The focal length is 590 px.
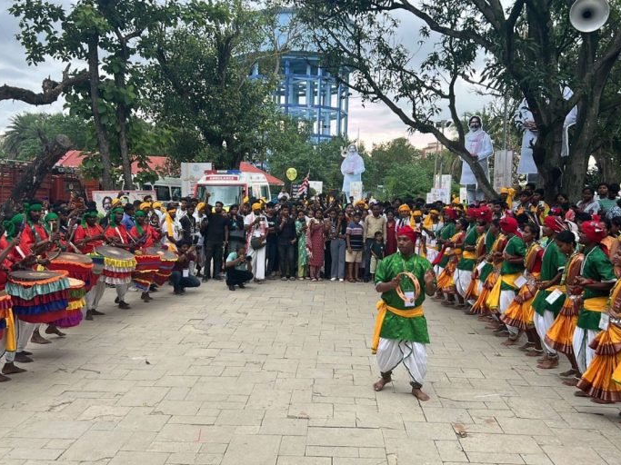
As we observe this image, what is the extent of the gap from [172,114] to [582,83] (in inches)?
671

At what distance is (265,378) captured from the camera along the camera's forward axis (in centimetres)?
658

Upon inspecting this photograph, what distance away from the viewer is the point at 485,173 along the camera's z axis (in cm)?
1472

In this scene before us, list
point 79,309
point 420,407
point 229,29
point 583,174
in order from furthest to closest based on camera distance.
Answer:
1. point 229,29
2. point 583,174
3. point 79,309
4. point 420,407

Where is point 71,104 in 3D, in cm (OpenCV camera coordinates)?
(-643, -344, 1583)

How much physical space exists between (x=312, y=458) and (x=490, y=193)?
9.34 metres

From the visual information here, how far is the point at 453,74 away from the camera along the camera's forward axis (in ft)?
42.5

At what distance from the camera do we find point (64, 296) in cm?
679

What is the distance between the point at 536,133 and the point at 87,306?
9496 mm

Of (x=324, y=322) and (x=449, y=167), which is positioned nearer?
(x=324, y=322)

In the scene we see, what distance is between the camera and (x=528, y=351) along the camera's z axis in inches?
317

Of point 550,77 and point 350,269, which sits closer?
point 550,77

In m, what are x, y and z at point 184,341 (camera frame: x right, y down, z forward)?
(-1.76, 1.53, 8.24)

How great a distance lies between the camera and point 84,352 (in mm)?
7616

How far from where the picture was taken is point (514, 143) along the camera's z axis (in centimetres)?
3588

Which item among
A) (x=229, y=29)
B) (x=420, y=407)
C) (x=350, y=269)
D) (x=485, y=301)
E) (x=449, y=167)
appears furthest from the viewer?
(x=449, y=167)

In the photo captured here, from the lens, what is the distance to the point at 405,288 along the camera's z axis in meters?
5.95

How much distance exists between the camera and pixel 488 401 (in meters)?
5.97

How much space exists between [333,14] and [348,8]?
0.40m

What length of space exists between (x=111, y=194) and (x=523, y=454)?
42.3 ft

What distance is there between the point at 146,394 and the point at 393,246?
31.4ft

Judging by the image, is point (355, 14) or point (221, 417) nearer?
point (221, 417)

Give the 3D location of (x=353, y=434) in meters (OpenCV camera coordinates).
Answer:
(0.36, 1.70, 4.99)
